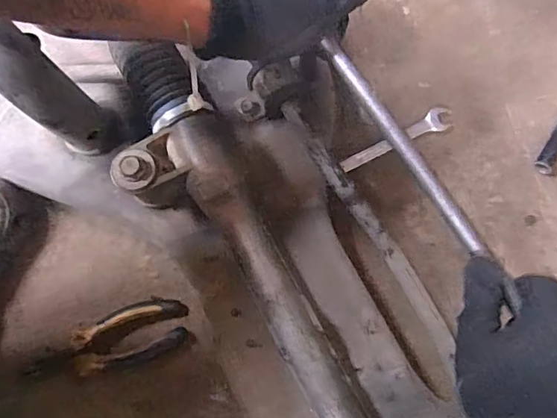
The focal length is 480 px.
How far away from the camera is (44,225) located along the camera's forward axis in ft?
1.70

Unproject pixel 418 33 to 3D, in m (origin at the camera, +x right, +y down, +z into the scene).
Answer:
(0.168, -0.209, 0.565)

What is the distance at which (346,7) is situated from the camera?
36.6cm

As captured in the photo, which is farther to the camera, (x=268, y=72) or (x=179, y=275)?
(x=179, y=275)

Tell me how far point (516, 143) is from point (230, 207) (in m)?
0.34

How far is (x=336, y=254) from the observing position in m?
0.45

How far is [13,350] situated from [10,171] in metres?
0.18

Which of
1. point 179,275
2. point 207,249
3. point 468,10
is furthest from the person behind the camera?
point 468,10

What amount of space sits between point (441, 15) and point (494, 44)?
0.07 meters

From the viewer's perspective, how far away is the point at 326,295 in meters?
0.45

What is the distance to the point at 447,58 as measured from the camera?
556 mm

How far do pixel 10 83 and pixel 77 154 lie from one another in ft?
0.37

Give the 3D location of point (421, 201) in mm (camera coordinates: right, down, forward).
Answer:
(157, -8, 518)

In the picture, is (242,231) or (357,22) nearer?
(242,231)

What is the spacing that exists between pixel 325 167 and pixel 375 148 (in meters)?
0.12

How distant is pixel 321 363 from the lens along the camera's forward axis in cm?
38.1

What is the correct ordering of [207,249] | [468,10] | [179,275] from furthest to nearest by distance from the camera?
1. [468,10]
2. [179,275]
3. [207,249]

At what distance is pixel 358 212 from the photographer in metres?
0.44

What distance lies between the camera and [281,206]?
1.525 ft

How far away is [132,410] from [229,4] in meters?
0.40

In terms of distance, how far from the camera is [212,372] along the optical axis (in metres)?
0.49

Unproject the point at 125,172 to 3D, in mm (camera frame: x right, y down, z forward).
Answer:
(-126, -30, 401)

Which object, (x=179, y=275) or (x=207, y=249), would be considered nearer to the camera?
(x=207, y=249)
